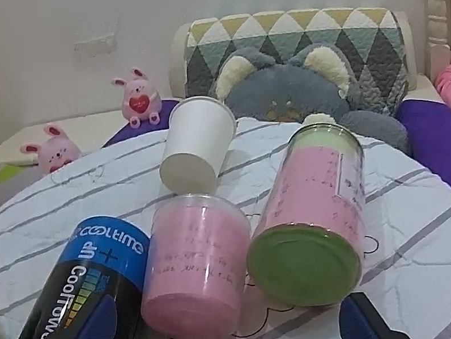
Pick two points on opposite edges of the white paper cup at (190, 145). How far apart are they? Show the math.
Physical size ≈ 5.9 cm
Edge pixels: (165, 140), (227, 152)
Size in pixels = √((227 - 165)² + (152 - 140)²) = 63 px
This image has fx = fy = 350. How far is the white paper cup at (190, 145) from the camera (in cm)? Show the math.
Depth = focal length · physical size / size in pixels = 350 · 5.9 / 63 = 32.8 cm
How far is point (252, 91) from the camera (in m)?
0.88
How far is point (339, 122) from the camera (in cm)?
80.6
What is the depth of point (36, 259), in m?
0.29
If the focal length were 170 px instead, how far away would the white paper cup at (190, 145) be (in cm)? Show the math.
Depth = focal length · physical size / size in pixels = 170 · 5.9 / 63 = 15.9 cm
